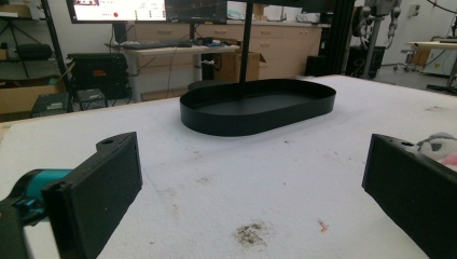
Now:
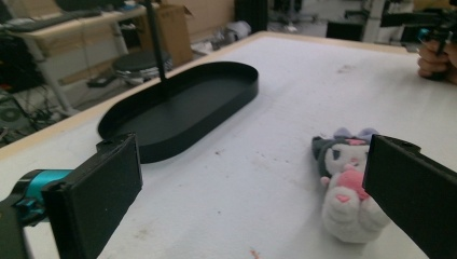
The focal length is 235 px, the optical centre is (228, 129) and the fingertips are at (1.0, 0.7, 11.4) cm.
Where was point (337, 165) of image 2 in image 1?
[437, 155]
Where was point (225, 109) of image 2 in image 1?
[299, 110]
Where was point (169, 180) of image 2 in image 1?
[235, 151]
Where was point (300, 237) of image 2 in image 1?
[378, 225]
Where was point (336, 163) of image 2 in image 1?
[436, 154]
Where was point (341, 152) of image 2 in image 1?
[442, 144]
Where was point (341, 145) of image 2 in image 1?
[442, 139]
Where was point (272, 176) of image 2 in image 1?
[345, 170]
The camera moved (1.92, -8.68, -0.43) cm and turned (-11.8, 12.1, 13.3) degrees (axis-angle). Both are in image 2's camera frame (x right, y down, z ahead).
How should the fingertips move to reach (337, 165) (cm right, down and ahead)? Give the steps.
Same point in image 1: (437, 155)
Lens distortion: small
Without the rotation = (437, 155) rotated by (11.8, -12.1, -13.3) degrees = (359, 69)
Disparity in y = 69 − 165 = -96 px
Pixels from centre = 69 − 129 = -60 px
Depth = (focal length × move down − pixels from centre × move ahead) / disparity = (235 × (-8.68) − (-60) × (-0.43)) / (-96) = (-2039.8 − 25.8) / (-96) = -2065.6 / (-96) = 21.5 cm
Right of the camera = (x − centre x) × depth / focal length = (337 − 228) × 21.5 / 235 = 10.0 cm
Down from the camera = (y − centre y) × depth / focal length = (165 − 129) × 21.5 / 235 = 3.3 cm
From the fingertips = (right, down, depth) − fingertips = (10.0, 3.3, 21.5) − (1.0, 0.7, 11.4) = (9.0, 2.6, 10.1) cm
Would the fingertips close on that exact spot? no
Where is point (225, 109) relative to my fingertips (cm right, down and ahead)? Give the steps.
Same point in image 1: (299, 110)
Lens distortion: small
Without the rotation = (299, 110) rotated by (11.8, -12.1, -13.3) degrees = (238, 51)
Disparity in y = 51 − 109 = -58 px
Pixels from centre = 51 − 129 = -78 px
Depth = (focal length × move down − pixels from centre × move ahead) / disparity = (235 × (-8.68) − (-78) × (-0.43)) / (-58) = (-2039.8 − 33.54) / (-58) = -2073.34 / (-58) = 35.7 cm
Right of the camera = (x − centre x) × depth / focal length = (225 − 228) × 35.7 / 235 = -0.5 cm
Down from the camera = (y − centre y) × depth / focal length = (109 − 129) × 35.7 / 235 = -3.0 cm
From the fingertips = (right, down, depth) − fingertips = (-0.5, -3.0, 35.7) − (1.0, 0.7, 11.4) = (-1.5, -3.7, 24.3) cm
Would the fingertips close on that exact spot? no
